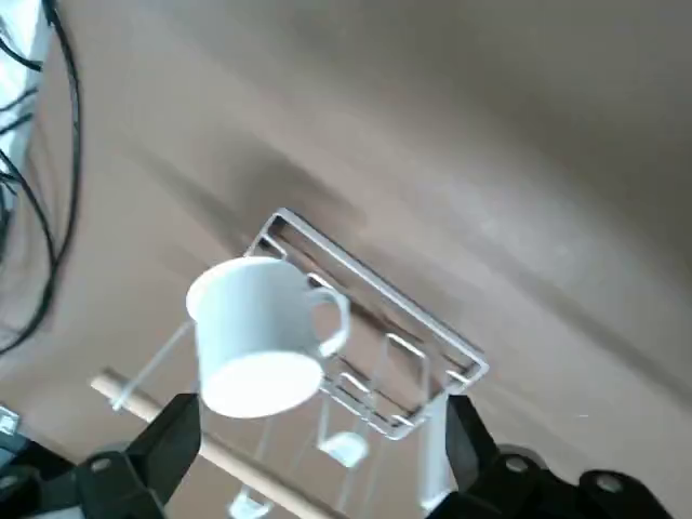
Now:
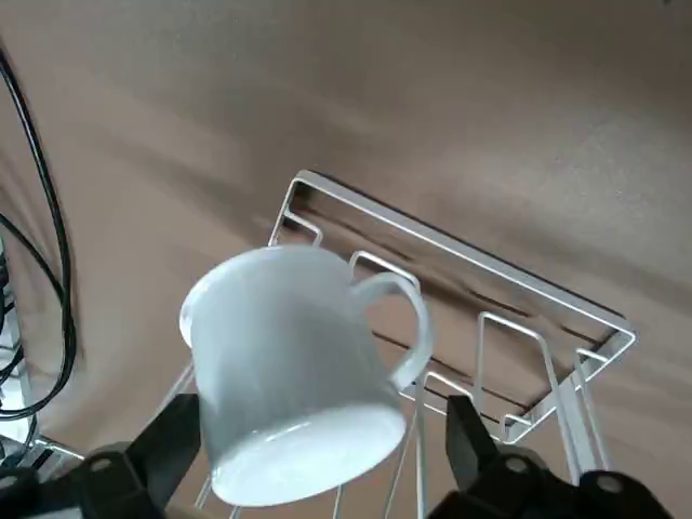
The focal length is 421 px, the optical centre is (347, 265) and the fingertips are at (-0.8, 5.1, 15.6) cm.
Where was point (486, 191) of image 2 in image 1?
[405, 249]
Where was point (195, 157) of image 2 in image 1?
[205, 181]
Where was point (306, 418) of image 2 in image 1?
[266, 352]
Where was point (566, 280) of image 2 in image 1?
[450, 321]
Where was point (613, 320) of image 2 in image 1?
[476, 354]
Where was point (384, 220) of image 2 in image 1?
[332, 254]
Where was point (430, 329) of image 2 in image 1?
[350, 333]
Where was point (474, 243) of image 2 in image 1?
[391, 283]
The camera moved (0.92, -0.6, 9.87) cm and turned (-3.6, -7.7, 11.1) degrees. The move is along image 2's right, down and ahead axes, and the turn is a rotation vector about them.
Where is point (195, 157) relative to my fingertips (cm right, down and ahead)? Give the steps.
In image 1: (205, 181)
Lens distortion: small
Corrected for the turn = (205, 181) rotated by (3.6, 7.7, -11.1) degrees = (249, 180)
Disparity in x = 249 − 195 = 54 px
Pixels from centre = 249 − 347 = -98 px
Depth = (focal length × move right − pixels from centre × move ahead) ÷ disparity = (421 × 0.92 − (-98) × 9.87) ÷ 54 = (387.32 − (-967.26)) ÷ 54 = 1354.58 ÷ 54 = 25.1 cm
Right of the camera = (x − centre x) × depth ÷ focal length = (195 − 347) × 25.1 ÷ 421 = -9.1 cm
Down from the camera = (y − centre y) × depth ÷ focal length = (157 − 265) × 25.1 ÷ 421 = -6.4 cm
From the fingertips = (right, down, depth) − fingertips = (-9.1, -6.4, 25.1) − (-0.8, 5.1, 15.6) = (-8.3, -11.5, 9.5) cm
If I closed now, would that point be between the fingertips? no
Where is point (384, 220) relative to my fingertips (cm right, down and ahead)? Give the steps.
In image 1: (332, 254)
Lens distortion: small
Corrected for the turn = (332, 254) rotated by (3.6, 7.7, -11.1) degrees = (384, 225)
Disparity in y = 225 − 220 = 5 px, too small to triangulate
Estimated depth ≈ 25.2 cm
Right of the camera = (x − centre x) × depth ÷ focal length = (384 − 347) × 25.2 ÷ 421 = 2.2 cm
Down from the camera = (y − centre y) × depth ÷ focal length = (220 − 265) × 25.2 ÷ 421 = -2.7 cm
From the fingertips = (right, down, depth) − fingertips = (2.2, -2.7, 25.2) − (-0.8, 5.1, 15.6) = (3.0, -7.8, 9.6) cm
If I closed now, would that point be between the fingertips? no
